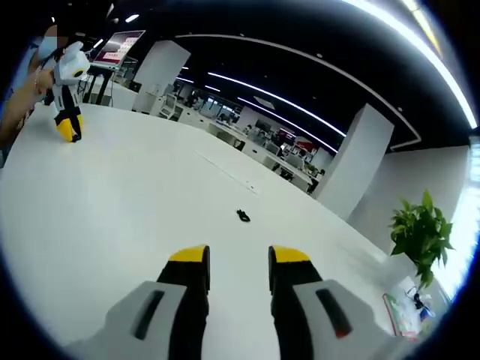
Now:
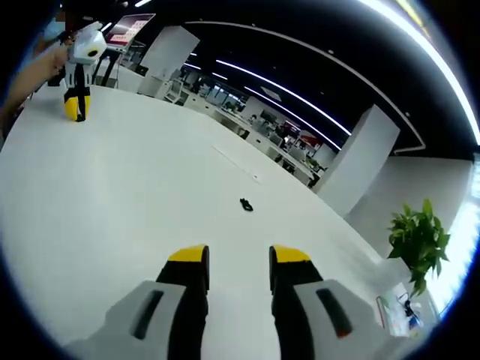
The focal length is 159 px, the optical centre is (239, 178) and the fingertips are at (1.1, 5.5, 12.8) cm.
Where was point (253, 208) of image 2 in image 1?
[250, 219]
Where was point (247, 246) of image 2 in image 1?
[245, 254]
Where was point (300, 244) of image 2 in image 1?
[299, 245]
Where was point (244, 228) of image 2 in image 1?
[241, 237]
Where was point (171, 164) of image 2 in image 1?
[167, 180]
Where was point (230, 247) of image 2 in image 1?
[228, 255]
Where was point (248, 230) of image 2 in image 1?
[246, 239]
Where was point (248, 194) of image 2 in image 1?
[245, 205]
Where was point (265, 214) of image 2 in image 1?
[263, 223]
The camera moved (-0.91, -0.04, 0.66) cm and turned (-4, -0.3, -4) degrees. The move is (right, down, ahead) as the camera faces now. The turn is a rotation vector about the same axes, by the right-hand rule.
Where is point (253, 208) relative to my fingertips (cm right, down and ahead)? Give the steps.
Match in image 1: (250, 219)
Lens distortion: small
Corrected for the turn = (250, 219) rotated by (4, 0.3, 4) degrees = (248, 208)
Shift in x = 248 - 253 = -5 px, too small to triangulate
Depth ≈ 32.2 cm
Right of the camera = (x - centre x) * depth / focal length = (253 - 239) * 32.2 / 159 = 2.8 cm
Down from the camera = (y - centre y) * depth / focal length = (208 - 178) * 32.2 / 159 = 6.1 cm
From the fingertips = (right, down, depth) - fingertips = (2.8, 6.1, 32.2) - (1.1, 5.5, 12.8) = (1.7, 0.6, 19.4) cm
Between the fingers? no
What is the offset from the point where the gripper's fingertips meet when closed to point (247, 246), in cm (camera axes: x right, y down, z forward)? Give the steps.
Match in image 1: (245, 254)
Lens distortion: small
Corrected for the turn = (245, 254) rotated by (4, 0.3, 4) degrees = (241, 241)
Shift in x = 241 - 247 = -6 px, too small to triangulate
Depth ≈ 21.5 cm
Right of the camera ≈ 1.1 cm
Down from the camera ≈ 9.8 cm
From the fingertips = (right, down, depth) - fingertips = (1.1, 9.8, 21.5) - (1.1, 5.5, 12.8) = (0.0, 4.3, 8.7) cm
Between the fingers? no
